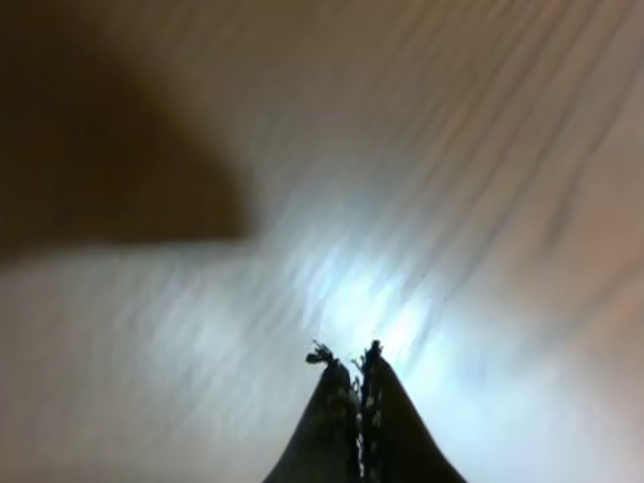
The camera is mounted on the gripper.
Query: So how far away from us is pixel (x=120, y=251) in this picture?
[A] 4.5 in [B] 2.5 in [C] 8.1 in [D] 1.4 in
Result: A
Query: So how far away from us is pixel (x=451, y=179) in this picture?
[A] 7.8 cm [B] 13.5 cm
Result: B
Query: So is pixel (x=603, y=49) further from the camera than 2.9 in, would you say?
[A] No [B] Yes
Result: B
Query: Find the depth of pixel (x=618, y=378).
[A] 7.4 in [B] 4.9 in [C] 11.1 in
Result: A
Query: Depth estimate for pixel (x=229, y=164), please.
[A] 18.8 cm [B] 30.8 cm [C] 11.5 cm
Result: C
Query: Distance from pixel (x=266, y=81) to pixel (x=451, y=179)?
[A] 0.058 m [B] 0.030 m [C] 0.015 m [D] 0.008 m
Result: A
